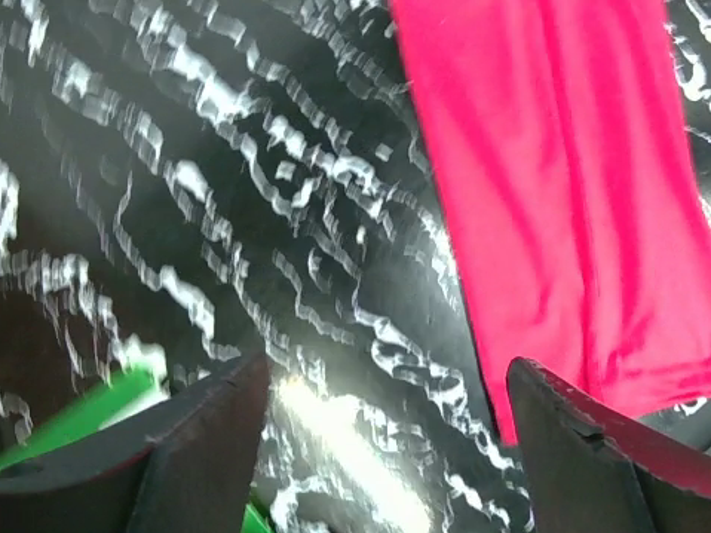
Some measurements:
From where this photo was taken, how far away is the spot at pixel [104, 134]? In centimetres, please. 40.9cm
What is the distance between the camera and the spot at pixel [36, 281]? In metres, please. 0.406m
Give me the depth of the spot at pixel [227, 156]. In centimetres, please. 40.8cm
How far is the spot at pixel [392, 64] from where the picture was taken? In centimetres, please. 40.9cm
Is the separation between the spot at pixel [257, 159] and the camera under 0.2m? No
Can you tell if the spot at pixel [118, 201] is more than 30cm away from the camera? Yes
